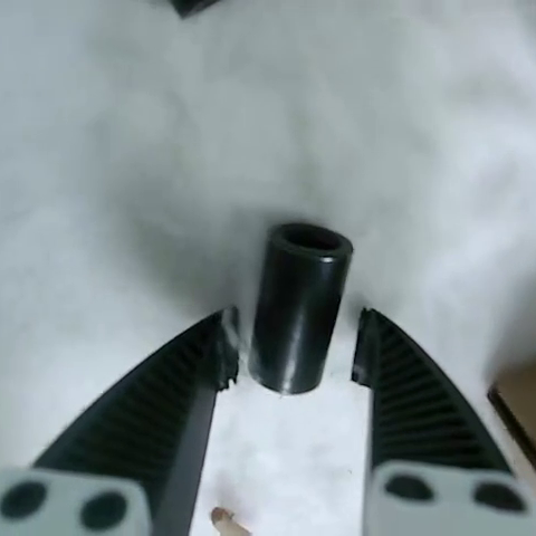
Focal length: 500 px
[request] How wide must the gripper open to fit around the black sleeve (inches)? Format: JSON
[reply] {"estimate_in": 0.8}
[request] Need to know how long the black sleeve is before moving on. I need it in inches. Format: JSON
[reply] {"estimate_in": 1.7}
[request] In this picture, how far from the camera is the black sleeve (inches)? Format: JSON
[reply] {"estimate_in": 4.9}
